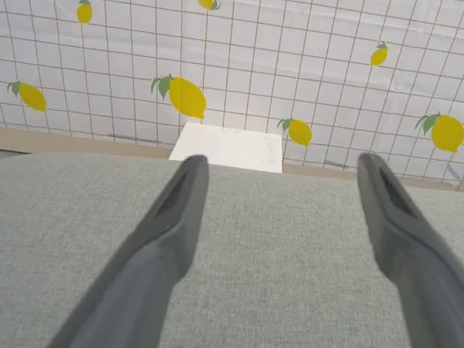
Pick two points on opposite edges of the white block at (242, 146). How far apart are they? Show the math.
Real size ≈ 22.4 cm
Opposite edges: (178, 138), (282, 152)
Size in the image = √((282 - 178)² + (152 - 138)²) = 105 px
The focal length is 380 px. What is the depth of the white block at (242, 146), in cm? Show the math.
Depth = focal length · real size / size in the image = 380 · 22.4 / 105 = 81.1 cm
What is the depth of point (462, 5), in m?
0.731
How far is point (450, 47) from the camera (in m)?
0.771
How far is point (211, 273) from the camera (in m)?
0.233
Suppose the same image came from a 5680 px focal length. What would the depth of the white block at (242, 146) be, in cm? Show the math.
Depth = focal length · real size / size in the image = 5680 · 22.4 / 105 = 1211.7 cm
